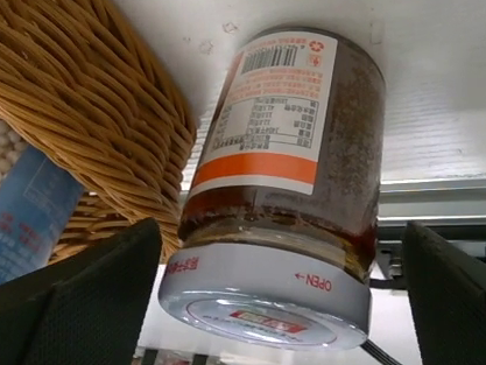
<question>What distance separates the basket seen at 26,36 from the camera? Measure in centimeters. Answer in JSON.</question>
<answer>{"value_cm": 12.6}</answer>
<question>Is the basket seen at 26,36 further left than the gripper is? Answer in JSON.</question>
<answer>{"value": true}</answer>
